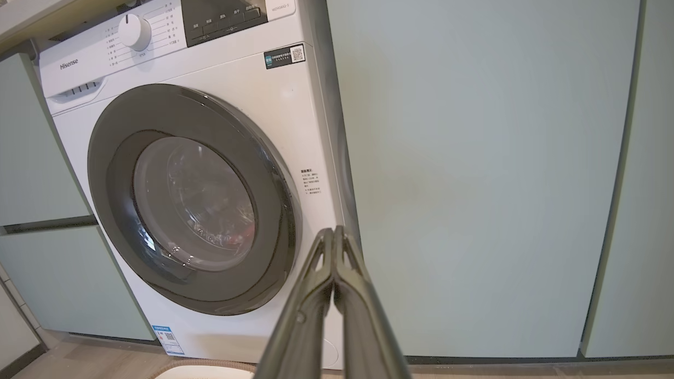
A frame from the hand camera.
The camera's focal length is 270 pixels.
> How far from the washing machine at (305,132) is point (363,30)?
Around 7.0 inches.
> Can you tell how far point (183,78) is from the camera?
Around 18.2 inches.
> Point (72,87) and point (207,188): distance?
Around 13.3 inches.
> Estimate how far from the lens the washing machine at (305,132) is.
Around 18.0 inches.
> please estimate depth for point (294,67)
Around 16.6 inches.
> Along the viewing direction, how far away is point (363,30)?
Around 15.8 inches.
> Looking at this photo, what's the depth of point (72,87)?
Around 19.9 inches.
